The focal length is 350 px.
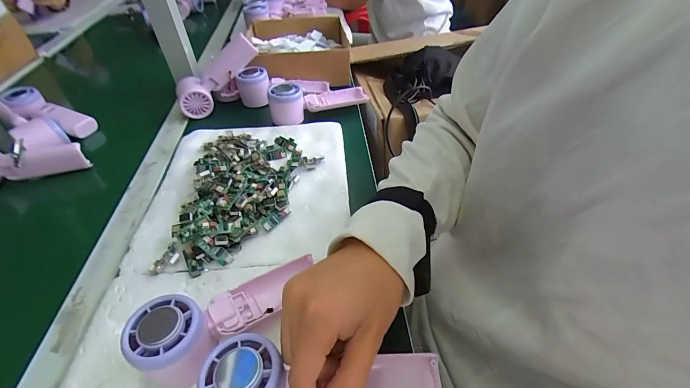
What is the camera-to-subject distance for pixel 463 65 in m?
0.349

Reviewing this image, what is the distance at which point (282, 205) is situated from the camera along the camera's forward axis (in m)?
0.409

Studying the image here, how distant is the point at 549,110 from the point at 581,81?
23mm

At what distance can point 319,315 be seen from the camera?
0.216m

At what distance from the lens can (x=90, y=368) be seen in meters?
0.289

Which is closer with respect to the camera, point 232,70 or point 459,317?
point 459,317

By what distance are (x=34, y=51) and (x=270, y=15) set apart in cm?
52.9

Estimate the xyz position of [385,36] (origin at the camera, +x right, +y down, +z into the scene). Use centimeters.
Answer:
(12.0, -47.1, 103.2)

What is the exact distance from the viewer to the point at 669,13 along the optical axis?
0.161 meters

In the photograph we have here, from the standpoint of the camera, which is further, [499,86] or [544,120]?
[499,86]

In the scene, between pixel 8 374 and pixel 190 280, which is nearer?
pixel 190 280

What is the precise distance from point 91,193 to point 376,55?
0.709 m

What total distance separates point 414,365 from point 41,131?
0.603 m

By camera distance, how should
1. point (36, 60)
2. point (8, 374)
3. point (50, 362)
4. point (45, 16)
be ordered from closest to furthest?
point (50, 362) → point (8, 374) → point (36, 60) → point (45, 16)

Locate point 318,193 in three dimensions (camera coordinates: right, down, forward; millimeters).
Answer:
(-34, -1, 440)

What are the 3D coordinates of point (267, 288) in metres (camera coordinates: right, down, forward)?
(-0.072, 0.089, 0.323)

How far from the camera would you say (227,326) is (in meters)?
0.283

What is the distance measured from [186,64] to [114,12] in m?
0.543

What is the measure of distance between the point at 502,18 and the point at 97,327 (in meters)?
0.459

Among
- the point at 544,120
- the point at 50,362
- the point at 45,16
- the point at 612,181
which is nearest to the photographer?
the point at 612,181

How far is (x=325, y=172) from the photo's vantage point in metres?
0.471

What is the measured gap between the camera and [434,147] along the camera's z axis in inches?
13.99

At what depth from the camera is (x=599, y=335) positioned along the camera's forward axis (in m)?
0.198
